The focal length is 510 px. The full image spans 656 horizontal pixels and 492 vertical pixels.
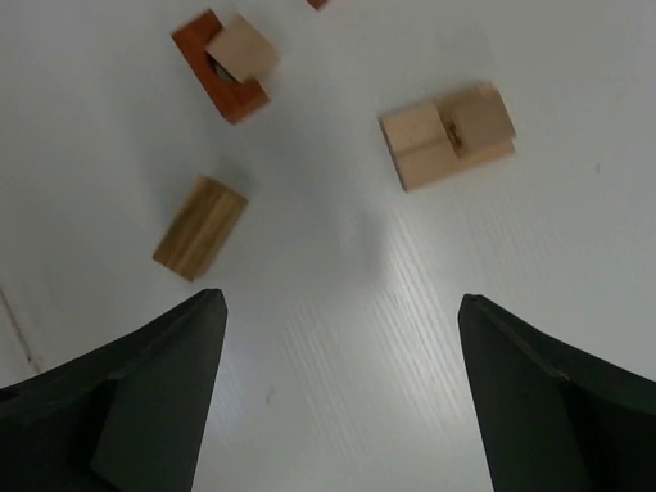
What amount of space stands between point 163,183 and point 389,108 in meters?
0.157

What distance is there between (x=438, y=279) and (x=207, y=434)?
0.189m

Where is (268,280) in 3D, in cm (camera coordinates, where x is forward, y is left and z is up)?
(34.1, 3.9, -2.3)

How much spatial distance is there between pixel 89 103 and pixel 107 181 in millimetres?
53

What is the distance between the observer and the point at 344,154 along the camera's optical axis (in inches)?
13.16

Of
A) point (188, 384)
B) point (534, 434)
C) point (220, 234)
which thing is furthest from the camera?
point (220, 234)

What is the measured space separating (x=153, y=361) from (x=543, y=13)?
13.34 inches

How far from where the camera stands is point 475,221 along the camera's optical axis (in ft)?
1.103

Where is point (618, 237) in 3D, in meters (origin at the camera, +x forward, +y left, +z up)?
(0.336, -0.198, 0.006)

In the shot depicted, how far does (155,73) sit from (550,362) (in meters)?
0.316

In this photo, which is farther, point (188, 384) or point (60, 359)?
point (60, 359)

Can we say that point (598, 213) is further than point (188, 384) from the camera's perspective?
Yes

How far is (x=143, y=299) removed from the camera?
0.342 m

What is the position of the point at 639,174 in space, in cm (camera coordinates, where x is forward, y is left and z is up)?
(33.2, -21.2, 4.9)

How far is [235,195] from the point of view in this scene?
1.033 ft

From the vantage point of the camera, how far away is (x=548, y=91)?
33.0cm

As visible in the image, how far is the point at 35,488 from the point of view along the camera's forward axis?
0.064 meters

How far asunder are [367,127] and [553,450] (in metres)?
0.274

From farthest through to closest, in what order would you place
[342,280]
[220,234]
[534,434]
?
[342,280] → [220,234] → [534,434]

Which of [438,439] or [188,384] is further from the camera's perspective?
[438,439]

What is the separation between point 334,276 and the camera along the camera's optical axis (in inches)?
13.38

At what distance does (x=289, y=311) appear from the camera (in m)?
0.342

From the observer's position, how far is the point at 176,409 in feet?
0.370
